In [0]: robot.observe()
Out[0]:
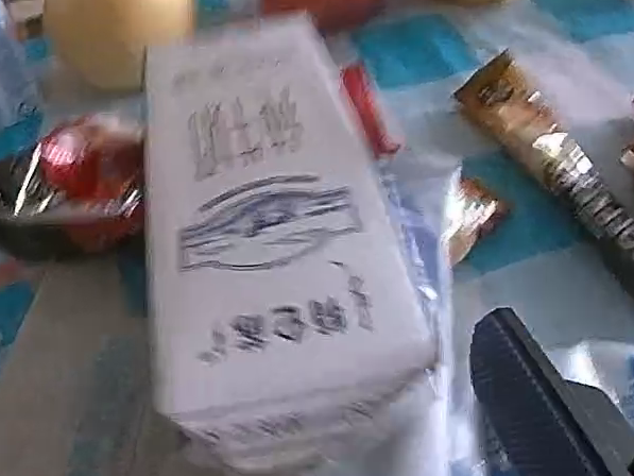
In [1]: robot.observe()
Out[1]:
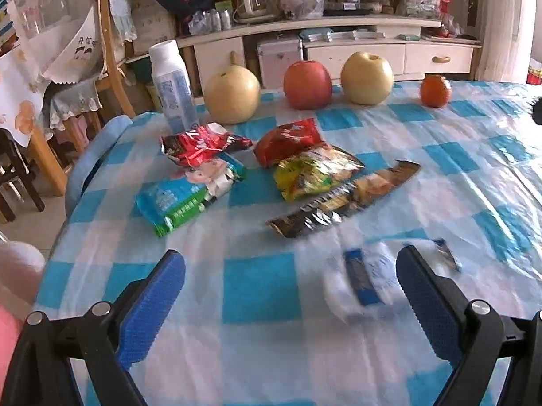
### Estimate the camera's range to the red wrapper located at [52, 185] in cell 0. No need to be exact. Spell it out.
seventeen centimetres

